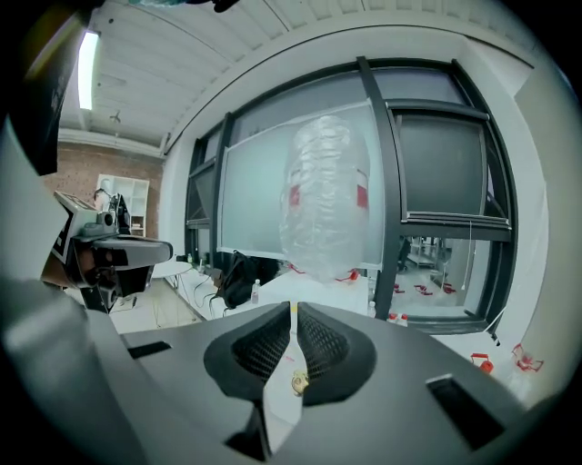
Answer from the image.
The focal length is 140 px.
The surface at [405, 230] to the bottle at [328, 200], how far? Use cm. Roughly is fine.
68 centimeters
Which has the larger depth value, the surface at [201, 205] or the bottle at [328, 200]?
the surface at [201, 205]
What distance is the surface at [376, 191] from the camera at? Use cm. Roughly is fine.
81 centimeters
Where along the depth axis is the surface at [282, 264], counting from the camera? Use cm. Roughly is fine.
126 centimeters
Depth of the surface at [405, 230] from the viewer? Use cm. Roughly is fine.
68 centimeters
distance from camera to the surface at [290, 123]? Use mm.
1141 millimeters
